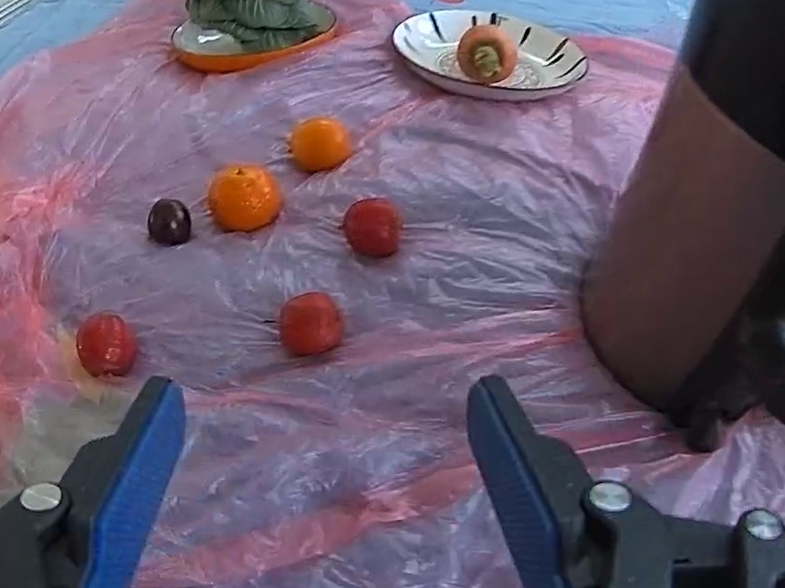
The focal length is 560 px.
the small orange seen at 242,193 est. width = 0.047 metres
